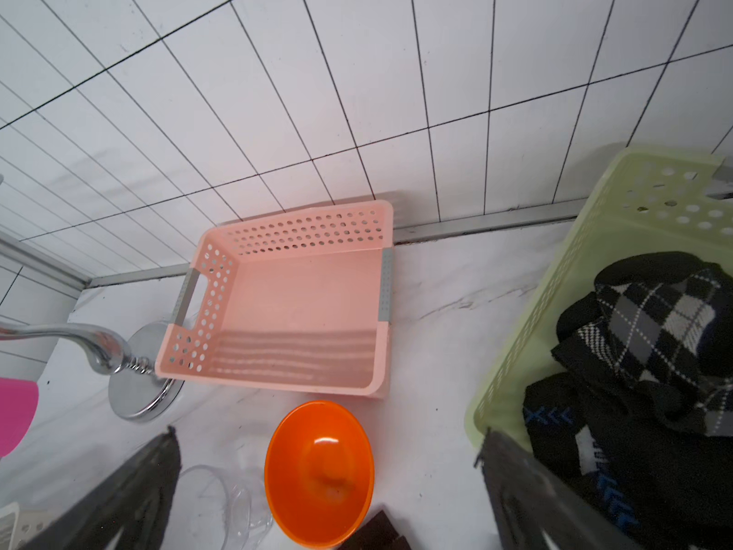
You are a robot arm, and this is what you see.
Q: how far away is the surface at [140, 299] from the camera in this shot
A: 21.8 in.
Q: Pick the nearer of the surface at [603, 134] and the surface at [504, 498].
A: The surface at [504, 498].
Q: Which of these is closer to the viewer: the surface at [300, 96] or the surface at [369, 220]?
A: The surface at [300, 96].
